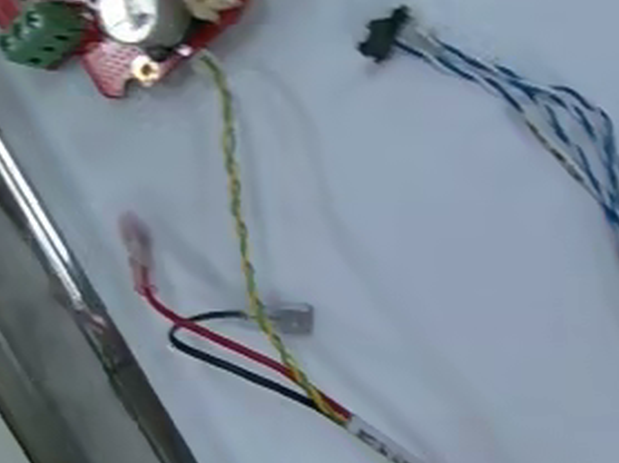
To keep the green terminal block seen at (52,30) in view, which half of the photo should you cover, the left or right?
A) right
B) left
A
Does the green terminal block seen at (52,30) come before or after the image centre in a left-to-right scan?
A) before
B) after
A
